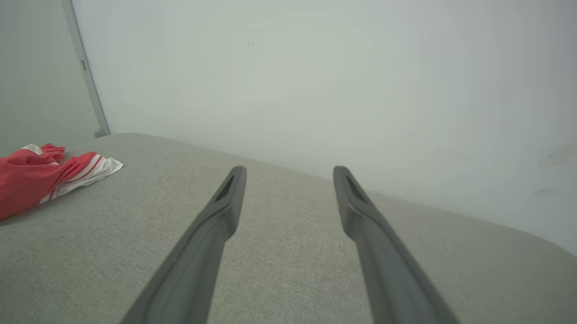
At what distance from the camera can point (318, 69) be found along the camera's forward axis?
0.535 metres

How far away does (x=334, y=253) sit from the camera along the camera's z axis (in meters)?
0.297

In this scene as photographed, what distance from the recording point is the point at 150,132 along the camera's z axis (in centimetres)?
84.8

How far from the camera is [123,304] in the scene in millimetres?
224

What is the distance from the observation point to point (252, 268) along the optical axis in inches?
10.58

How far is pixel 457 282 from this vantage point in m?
0.274

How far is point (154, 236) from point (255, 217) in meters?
0.140

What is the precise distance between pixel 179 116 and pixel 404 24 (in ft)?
2.303

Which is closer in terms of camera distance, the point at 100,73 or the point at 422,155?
the point at 422,155

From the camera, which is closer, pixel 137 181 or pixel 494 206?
pixel 137 181

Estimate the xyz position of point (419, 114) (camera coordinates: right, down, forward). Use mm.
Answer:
(302, -104, 500)

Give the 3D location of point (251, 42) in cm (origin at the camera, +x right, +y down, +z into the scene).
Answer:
(-9.3, -30.4, 56.4)

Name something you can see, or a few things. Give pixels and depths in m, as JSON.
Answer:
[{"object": "garment", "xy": [41, 173], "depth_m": 0.314}]

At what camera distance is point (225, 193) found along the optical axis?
9.1cm

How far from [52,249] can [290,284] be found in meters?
0.310

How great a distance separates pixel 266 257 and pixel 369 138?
40.7 cm

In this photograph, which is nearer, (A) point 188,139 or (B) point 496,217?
(B) point 496,217

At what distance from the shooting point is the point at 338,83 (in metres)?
0.533
